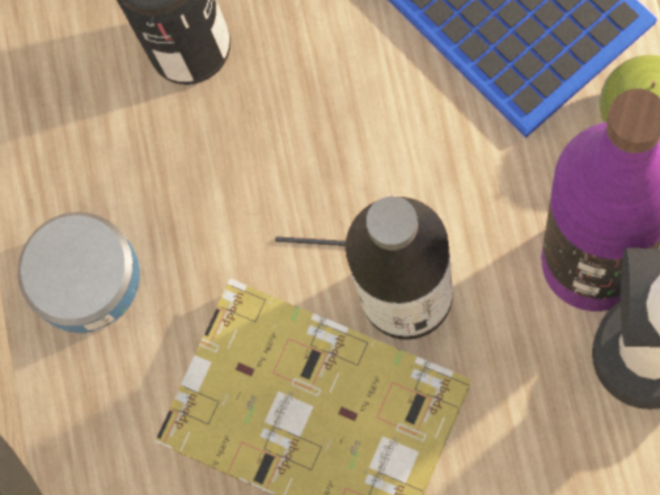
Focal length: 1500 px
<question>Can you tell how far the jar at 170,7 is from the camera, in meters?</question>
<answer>Around 1.010 m</answer>
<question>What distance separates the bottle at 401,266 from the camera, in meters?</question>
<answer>Around 0.921 m</answer>
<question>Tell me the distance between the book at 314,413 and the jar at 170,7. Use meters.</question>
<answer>Around 0.296 m</answer>
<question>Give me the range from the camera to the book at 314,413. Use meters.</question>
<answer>Around 1.045 m</answer>
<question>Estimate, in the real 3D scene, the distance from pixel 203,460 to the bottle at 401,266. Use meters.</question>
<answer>Around 0.226 m</answer>
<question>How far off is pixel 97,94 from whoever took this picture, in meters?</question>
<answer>Around 1.146 m</answer>
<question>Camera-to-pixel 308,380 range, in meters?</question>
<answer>Around 1.052 m</answer>
